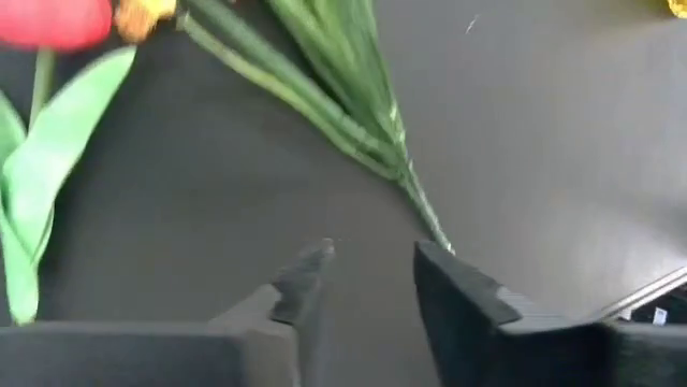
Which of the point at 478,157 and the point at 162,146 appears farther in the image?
the point at 478,157

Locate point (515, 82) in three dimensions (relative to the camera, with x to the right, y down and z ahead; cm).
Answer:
(10.9, -7.4, 22.3)

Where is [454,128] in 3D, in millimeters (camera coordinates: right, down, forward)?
(66, -41, 211)

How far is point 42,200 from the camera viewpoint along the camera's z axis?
117mm

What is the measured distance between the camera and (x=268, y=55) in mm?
148

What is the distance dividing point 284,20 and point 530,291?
27.5cm

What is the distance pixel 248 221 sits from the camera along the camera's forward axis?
0.17 meters

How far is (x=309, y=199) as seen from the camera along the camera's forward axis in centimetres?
18.3

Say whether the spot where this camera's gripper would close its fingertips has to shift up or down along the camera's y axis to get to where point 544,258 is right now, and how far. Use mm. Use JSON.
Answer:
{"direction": "down", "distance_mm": 31}

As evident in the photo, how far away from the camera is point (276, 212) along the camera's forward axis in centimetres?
17.7

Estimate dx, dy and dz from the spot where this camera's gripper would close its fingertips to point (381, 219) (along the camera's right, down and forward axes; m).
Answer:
(0.011, -0.006, 0.096)

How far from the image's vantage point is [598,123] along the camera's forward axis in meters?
0.27

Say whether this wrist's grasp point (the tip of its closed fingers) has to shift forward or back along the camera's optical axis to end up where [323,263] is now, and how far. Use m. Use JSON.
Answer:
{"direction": "back", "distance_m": 0.023}

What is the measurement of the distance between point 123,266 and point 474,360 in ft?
0.50

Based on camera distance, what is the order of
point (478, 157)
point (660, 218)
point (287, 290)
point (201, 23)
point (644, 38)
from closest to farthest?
point (287, 290) → point (201, 23) → point (478, 157) → point (644, 38) → point (660, 218)

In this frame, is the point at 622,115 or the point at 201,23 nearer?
the point at 201,23

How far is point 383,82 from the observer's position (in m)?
0.17

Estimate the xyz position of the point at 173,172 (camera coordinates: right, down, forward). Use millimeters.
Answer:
(-76, -11, 153)

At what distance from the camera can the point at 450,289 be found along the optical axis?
76 millimetres

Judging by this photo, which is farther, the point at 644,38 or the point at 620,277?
the point at 620,277

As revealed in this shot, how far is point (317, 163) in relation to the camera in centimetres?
18.0

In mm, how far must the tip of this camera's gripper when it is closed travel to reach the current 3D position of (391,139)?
88

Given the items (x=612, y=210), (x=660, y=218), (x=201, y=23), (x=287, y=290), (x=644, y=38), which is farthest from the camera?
(x=660, y=218)

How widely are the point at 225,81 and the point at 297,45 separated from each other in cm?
3.5

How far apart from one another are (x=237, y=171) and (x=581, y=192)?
0.27 meters

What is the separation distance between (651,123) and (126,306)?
408 mm

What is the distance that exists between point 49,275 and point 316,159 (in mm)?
125
